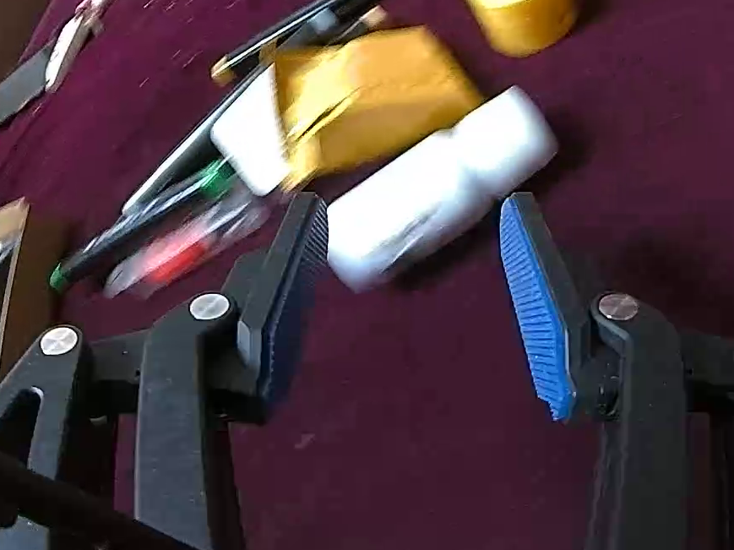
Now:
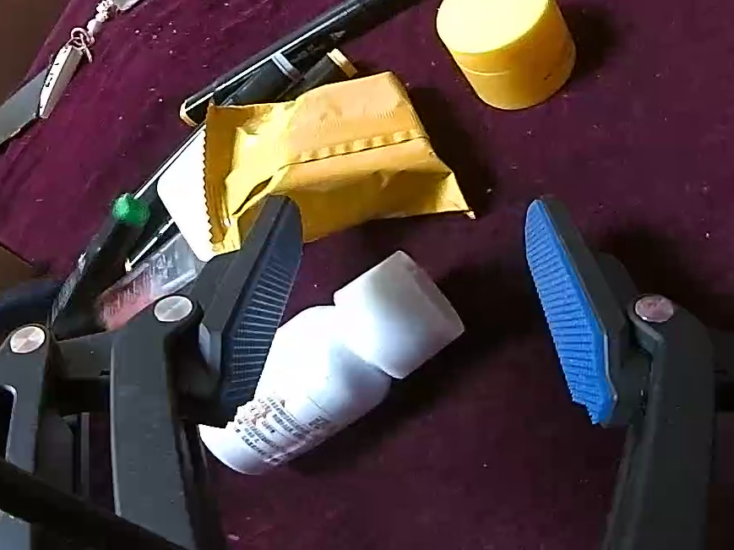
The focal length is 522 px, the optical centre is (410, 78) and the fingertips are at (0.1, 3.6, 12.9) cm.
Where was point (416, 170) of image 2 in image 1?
[454, 101]
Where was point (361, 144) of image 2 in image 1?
[406, 84]
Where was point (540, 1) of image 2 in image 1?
out of view
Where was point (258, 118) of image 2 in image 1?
[316, 59]
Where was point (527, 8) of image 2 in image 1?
out of view
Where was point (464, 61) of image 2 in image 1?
[485, 15]
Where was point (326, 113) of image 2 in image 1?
[376, 57]
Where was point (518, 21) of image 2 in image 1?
out of view
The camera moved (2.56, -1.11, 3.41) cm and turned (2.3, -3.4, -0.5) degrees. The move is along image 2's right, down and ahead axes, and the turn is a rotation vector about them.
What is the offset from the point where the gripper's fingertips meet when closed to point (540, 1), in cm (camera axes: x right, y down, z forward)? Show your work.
Same point in image 1: out of view, so can't triangulate
Depth ≈ 15.1 cm
Right of the camera ≈ 3.9 cm
Down from the camera ≈ -2.3 cm
From the fingertips = (right, down, depth) − fingertips = (3.9, -2.3, 15.1) − (0.1, 3.6, 12.9) = (3.8, -5.9, 2.2) cm
If I closed now, would that point be between the fingertips? no
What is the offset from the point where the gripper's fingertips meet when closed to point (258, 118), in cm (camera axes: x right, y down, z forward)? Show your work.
Same point in image 1: (316, 59)
Lens distortion: small
Corrected for the turn = (316, 59) rotated by (-2.3, 3.4, 0.5) degrees = (348, 79)
Disparity in x = 348 − 258 = 90 px
Pixels from centre = 348 − 410 = -62 px
Depth = (focal length × move right − pixels from centre × move ahead) ÷ disparity = (522 × 2.56 − (-62) × 3.41) ÷ 90 = (1336.32 − (-211.42)) ÷ 90 = 1547.74 ÷ 90 = 17.2 cm
Right of the camera ≈ -5.2 cm
Down from the camera ≈ 1.4 cm
From the fingertips = (right, down, depth) − fingertips = (-5.2, 1.4, 17.2) − (0.1, 3.6, 12.9) = (-5.3, -2.2, 4.3) cm
If I closed now, would that point be between the fingertips? no
